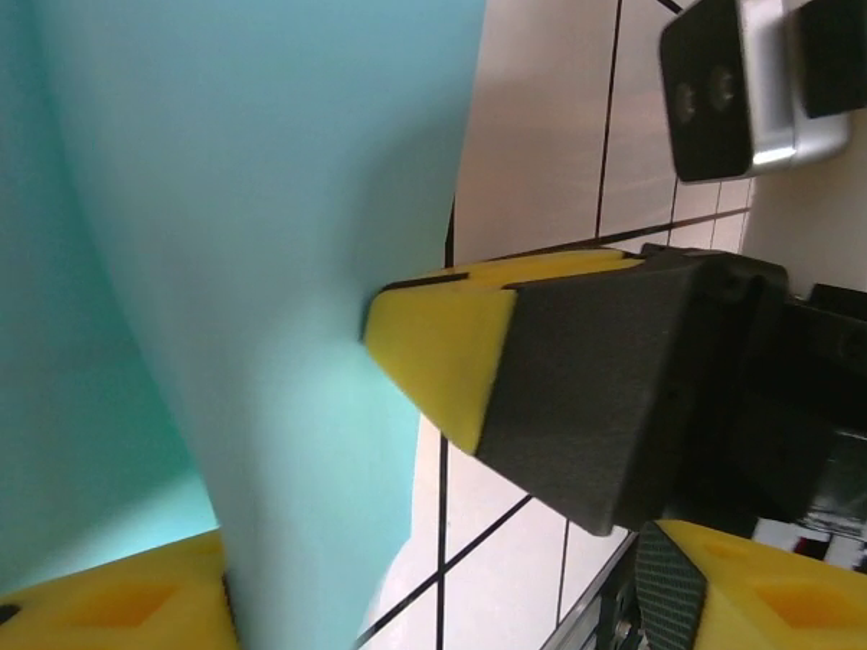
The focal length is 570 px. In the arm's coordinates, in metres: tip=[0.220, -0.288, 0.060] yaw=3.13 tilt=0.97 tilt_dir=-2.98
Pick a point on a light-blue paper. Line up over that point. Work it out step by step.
Light-blue paper: pixel (261, 140)
Going straight down, the gripper lands at: (274, 457)
Error right in the image ≈ 0.004 m
Error up in the image ≈ 0.064 m
Image right, in the arm's axes = (cos(yaw), sin(yaw)) = (cos(3.13), sin(3.13)) = (-1.000, 0.012)
Image up, in the arm's axes = (-sin(yaw), cos(yaw)) = (-0.012, -1.000)
Move = error right × image right + error up × image up = 0.004 × (-1.000, 0.012) + 0.064 × (-0.012, -1.000) = (-0.005, -0.064) m
New position = tip + move = (0.220, -0.288) + (-0.005, -0.064) = (0.215, -0.352) m
Length of the move = √((-0.005)² + (-0.064)²) = 0.064 m
Already lined up (within 0.02 m)? 0.064 ≥ 0.02, so no
